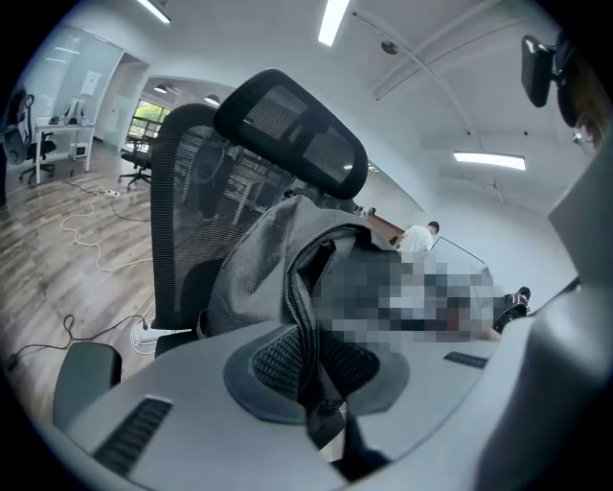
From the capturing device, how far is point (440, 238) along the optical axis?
2.702 m

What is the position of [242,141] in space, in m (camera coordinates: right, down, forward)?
(-0.122, -0.192, 0.225)

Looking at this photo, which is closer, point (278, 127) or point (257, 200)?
point (278, 127)

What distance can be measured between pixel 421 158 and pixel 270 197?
408.6 centimetres

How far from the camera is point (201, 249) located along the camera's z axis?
26.6 centimetres

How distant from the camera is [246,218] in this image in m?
0.302

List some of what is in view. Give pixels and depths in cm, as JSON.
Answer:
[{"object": "strap", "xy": [305, 315], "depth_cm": 9.4}]

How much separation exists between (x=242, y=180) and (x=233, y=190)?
0.028 m

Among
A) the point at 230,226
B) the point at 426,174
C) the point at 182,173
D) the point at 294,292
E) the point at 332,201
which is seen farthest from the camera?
the point at 426,174

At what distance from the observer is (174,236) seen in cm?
22.3

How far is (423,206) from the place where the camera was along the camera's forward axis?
320.8 cm

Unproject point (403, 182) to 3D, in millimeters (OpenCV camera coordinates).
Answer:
(2277, -1457, 2924)

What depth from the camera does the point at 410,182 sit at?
9.574ft

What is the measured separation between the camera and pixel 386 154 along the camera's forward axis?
2.635m

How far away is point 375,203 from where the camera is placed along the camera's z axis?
13.157ft

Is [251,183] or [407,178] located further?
[407,178]

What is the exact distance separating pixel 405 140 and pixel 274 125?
3760 mm

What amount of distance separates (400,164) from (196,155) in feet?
12.485
